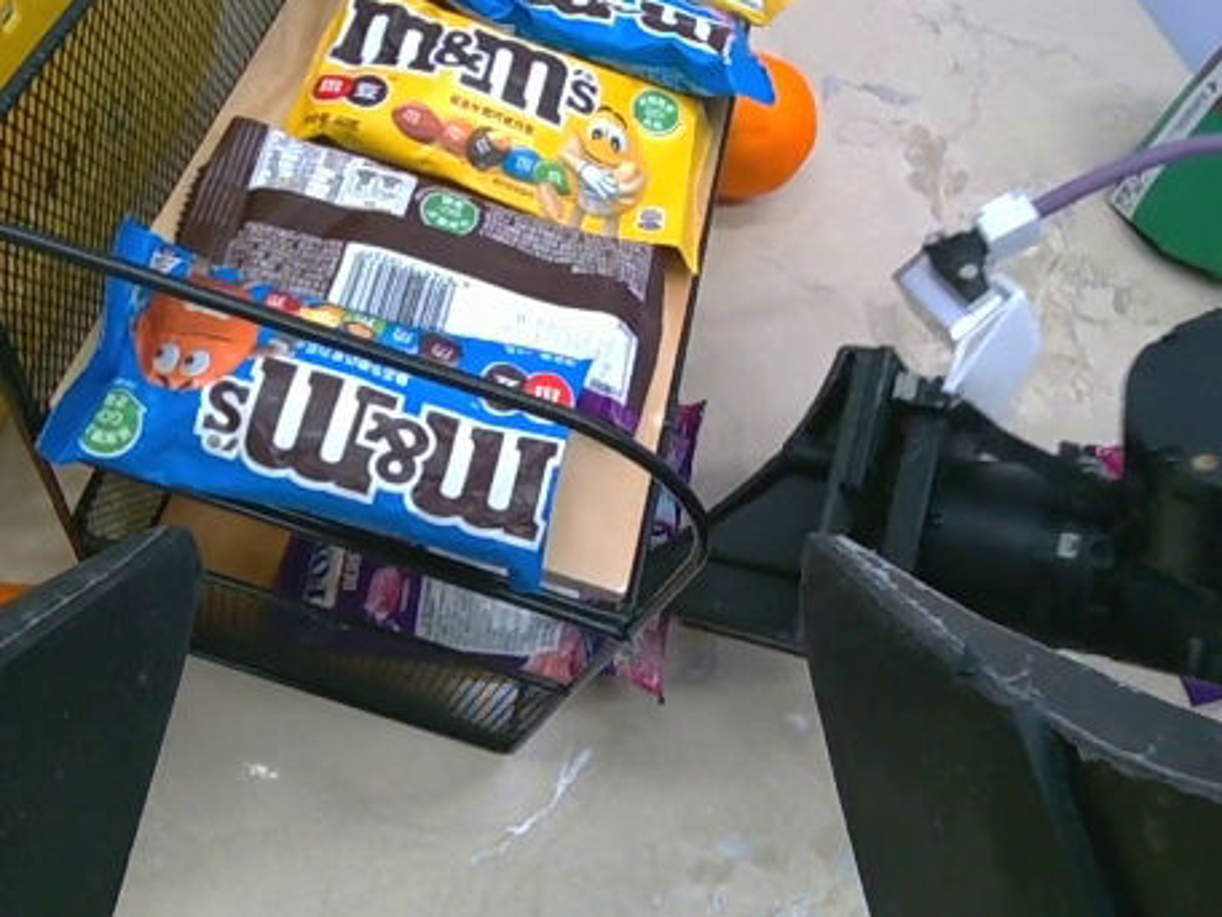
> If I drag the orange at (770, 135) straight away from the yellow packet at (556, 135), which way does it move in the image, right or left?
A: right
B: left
A
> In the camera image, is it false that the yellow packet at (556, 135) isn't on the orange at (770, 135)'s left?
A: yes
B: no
A
